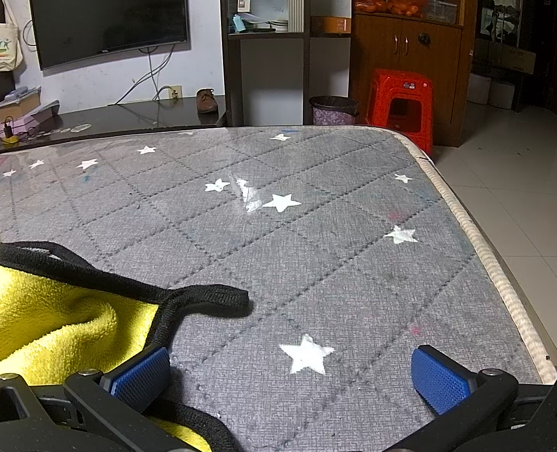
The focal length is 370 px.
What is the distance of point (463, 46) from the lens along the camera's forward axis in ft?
6.073

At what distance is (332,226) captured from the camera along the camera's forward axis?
0.234 meters

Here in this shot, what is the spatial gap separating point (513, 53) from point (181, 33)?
314.5 cm

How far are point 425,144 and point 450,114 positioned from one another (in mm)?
514

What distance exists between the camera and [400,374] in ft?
0.459

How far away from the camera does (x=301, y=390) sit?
13.7 centimetres

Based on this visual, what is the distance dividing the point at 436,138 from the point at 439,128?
8.2 centimetres

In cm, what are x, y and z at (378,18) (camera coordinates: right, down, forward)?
(53.7, -116.9, 179.6)

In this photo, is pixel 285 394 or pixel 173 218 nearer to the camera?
pixel 285 394

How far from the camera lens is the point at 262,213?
0.820 feet

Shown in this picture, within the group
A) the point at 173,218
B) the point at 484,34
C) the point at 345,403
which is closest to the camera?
the point at 345,403

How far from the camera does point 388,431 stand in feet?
0.389

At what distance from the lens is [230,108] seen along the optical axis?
176.7 centimetres

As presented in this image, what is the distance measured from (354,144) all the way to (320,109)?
1.506m

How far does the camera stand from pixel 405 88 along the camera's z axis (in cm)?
167.2

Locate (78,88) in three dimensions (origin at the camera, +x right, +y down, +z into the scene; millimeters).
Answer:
(-1305, -924, 2077)

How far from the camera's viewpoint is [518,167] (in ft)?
6.933

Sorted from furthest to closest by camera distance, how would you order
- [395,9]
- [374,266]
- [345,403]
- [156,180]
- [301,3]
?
[395,9]
[301,3]
[156,180]
[374,266]
[345,403]

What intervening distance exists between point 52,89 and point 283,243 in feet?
8.462

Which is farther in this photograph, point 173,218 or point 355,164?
point 355,164

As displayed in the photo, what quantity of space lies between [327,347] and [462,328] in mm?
67

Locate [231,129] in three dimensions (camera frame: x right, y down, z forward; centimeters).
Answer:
(-5.1, -10.6, 39.8)
